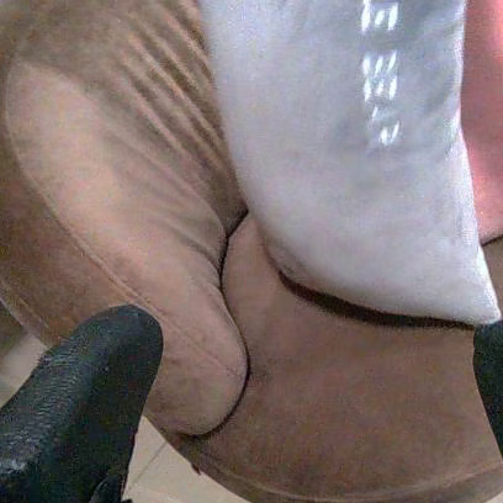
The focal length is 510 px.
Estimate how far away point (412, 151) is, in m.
0.358
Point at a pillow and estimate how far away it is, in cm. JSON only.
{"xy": [338, 91], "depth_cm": 33.6}
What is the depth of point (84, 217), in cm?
43.6
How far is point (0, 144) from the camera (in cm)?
44.8
